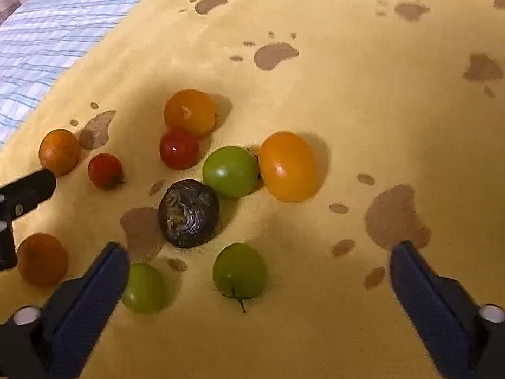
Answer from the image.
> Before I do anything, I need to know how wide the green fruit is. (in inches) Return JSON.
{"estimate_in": 1.2}
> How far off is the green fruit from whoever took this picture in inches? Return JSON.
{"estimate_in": 6.2}
